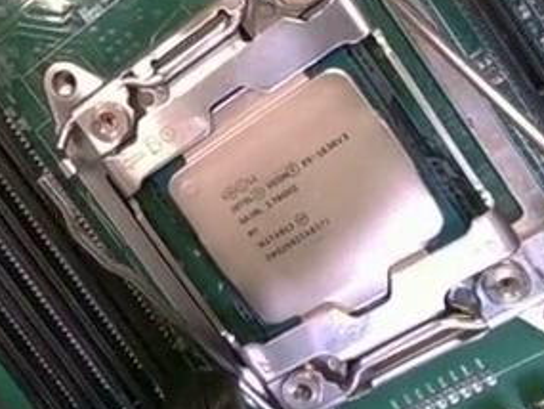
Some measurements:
Which is farther away in this picture, point (x=264, y=73) or point (x=264, y=387)? Point (x=264, y=387).
Distance of point (x=62, y=279) from camera < 7 centimetres? No.
Estimate the camera's range to point (x=428, y=207). Roughly 15 centimetres.
what is distance of point (x=220, y=220) to the camera Roughly 15 centimetres.
Could you estimate how far point (x=292, y=56) is from the camera? Roughly 14 centimetres.
Compute the depth of point (x=310, y=241) in camera coordinates. Roughly 15 centimetres.
In three-dimensional space, how far apart are point (x=220, y=220) and point (x=264, y=387)? Roughly 4 centimetres.
